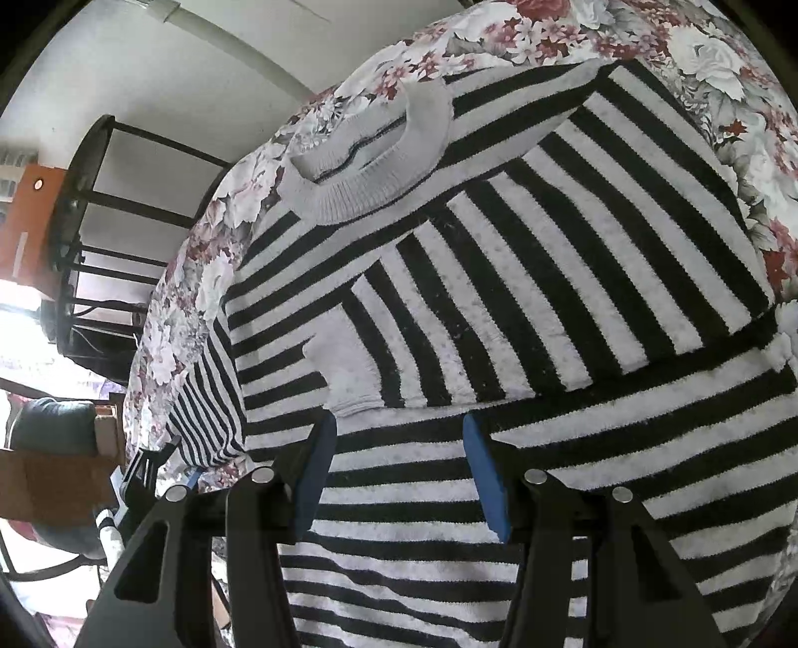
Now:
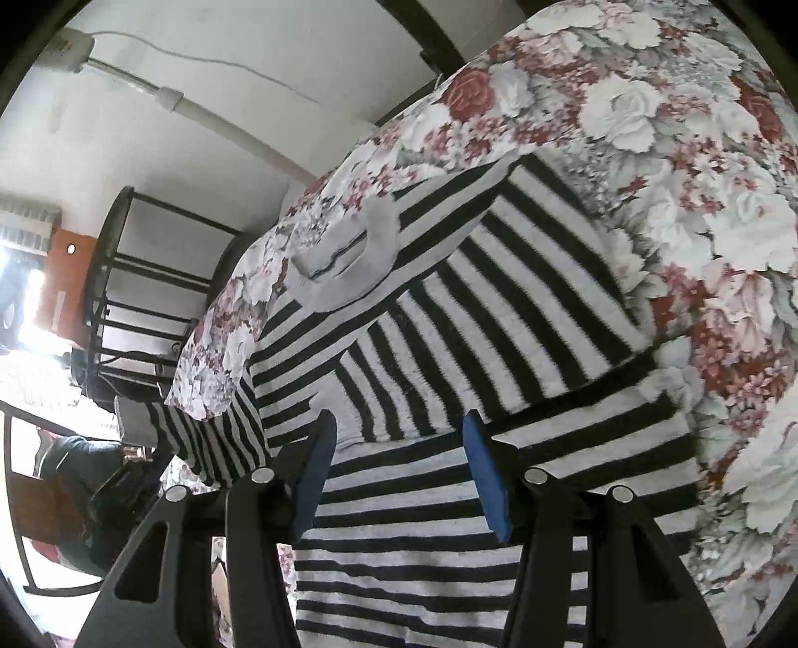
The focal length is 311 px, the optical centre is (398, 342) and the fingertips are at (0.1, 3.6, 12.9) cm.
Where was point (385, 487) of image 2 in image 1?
[411, 471]
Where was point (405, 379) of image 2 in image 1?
[456, 316]
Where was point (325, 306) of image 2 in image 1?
[334, 216]
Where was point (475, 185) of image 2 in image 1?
[554, 82]
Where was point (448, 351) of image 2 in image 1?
[529, 276]
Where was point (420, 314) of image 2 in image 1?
[482, 223]
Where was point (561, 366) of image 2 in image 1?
[692, 313]
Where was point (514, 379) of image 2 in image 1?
[628, 324]
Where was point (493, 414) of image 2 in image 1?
[597, 374]
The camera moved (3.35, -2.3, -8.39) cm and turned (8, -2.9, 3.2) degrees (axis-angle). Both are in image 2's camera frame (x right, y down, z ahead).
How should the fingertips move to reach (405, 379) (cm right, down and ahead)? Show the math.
Same point in image 1: (456, 316)
Lens distortion: small
Without the rotation = (456, 316) rotated by (-8, 2.9, -3.2) degrees = (472, 356)
Disparity in x = 472 − 405 = 67 px
Pixels from centre = 472 − 398 = 74 px
Depth = (focal length × move right − pixels from centre × move ahead) ÷ disparity = (311 × 3.35 − 74 × (-8.39)) ÷ 67 = (1041.85 − (-620.86)) ÷ 67 = 1662.71 ÷ 67 = 24.8 cm
Right of the camera = (x − centre x) × depth ÷ focal length = (405 − 398) × 24.8 ÷ 311 = 0.6 cm
Down from the camera = (y − centre y) × depth ÷ focal length = (379 − 342) × 24.8 ÷ 311 = 3.0 cm
Offset = (right, down, depth) − fingertips = (0.6, 3.0, 24.8) − (0.1, 3.6, 12.9) = (0.5, -0.6, 11.9) cm
Between the fingers? no
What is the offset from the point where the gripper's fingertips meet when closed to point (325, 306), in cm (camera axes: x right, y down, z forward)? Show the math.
Same point in image 1: (334, 216)
Lens distortion: too large to triangulate
Estimated depth ≈ 30.8 cm
Right of the camera ≈ -7.4 cm
Down from the camera ≈ -3.6 cm
Offset = (right, down, depth) − fingertips = (-7.4, -3.6, 30.8) − (0.1, 3.6, 12.9) = (-7.5, -7.2, 17.9) cm
Between the fingers? no
